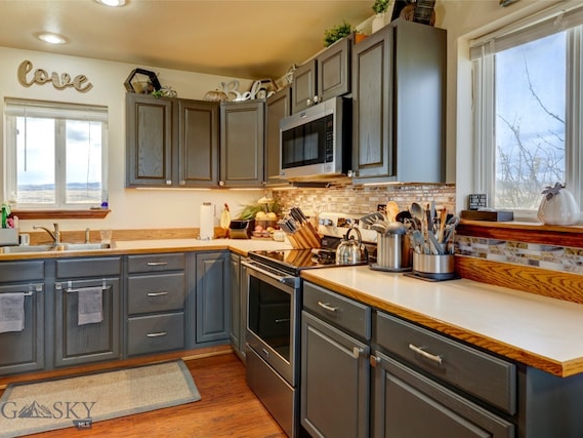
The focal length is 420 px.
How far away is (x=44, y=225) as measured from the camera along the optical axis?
10.8 feet

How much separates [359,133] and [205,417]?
1781 millimetres

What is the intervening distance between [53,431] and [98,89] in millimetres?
2530

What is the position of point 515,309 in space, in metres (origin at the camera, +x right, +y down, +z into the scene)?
(0.74, 0.30, 1.37)

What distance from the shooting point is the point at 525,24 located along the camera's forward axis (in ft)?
5.74

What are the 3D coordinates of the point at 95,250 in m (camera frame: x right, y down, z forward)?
(-1.33, 0.22, 2.87)

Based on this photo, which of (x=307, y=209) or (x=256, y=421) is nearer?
(x=256, y=421)

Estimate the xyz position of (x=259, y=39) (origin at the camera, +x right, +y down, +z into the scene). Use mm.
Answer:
(-227, -1285, 2999)

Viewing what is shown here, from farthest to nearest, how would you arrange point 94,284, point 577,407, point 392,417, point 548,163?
1. point 94,284
2. point 548,163
3. point 392,417
4. point 577,407

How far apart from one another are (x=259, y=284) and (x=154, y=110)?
5.97ft

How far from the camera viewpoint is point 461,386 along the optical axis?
115 cm

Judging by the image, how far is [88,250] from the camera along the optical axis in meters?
2.86

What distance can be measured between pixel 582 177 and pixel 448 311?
32.3 inches

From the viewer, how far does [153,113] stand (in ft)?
11.2

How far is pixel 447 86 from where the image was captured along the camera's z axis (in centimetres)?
205

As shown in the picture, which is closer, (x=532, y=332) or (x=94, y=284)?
(x=532, y=332)

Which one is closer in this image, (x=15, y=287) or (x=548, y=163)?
(x=548, y=163)

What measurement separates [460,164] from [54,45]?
3.01m

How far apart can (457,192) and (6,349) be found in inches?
112

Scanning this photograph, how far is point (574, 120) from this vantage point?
5.32 ft

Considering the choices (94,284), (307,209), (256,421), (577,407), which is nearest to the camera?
(577,407)

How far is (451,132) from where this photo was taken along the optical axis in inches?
79.9

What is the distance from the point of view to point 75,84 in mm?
3387
